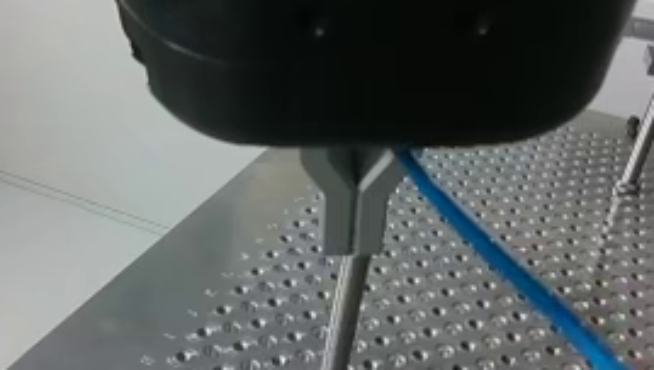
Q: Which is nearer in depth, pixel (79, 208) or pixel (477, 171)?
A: pixel (477, 171)
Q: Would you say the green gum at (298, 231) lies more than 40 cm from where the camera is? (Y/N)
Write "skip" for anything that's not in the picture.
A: skip
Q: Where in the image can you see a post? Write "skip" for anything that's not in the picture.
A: (339, 337)
